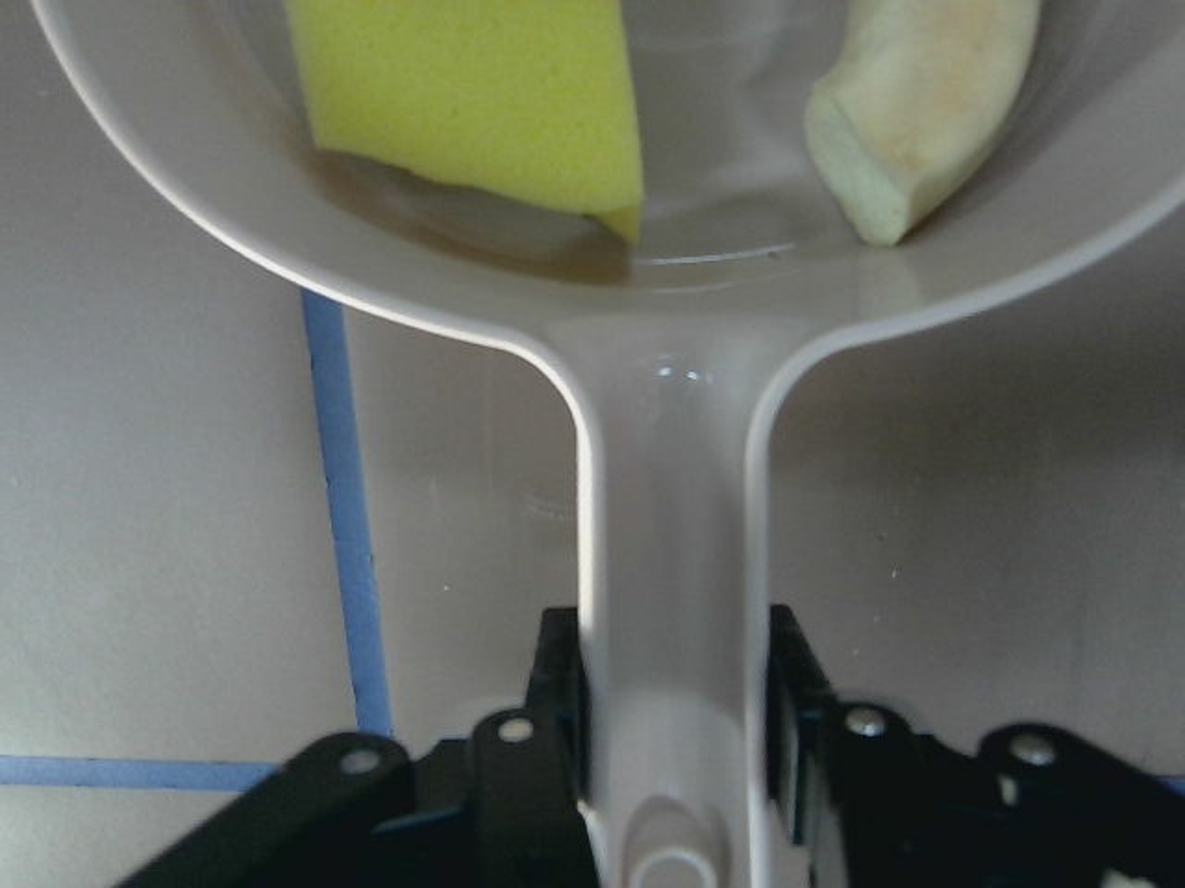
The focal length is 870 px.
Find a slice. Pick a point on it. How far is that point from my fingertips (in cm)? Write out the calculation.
Where the fingertips would meet: at (669, 651), depth ~ 15.9 cm
Slice: at (504, 97), depth ~ 17.2 cm
Ahead = object depth - fingertip depth = 17.2 - 15.9 = 1.3 cm
Right of the fingertips ~ -3.2 cm
Down from the fingertips ~ -10.7 cm
Distance = sqrt(ahead**2 + right**2 + down**2) = sqrt(1.3**2 + (-3.2)**2 + (-10.7)**2) = 11.2 cm
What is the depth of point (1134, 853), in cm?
8.6
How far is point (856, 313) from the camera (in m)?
0.15
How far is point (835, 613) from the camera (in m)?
0.22
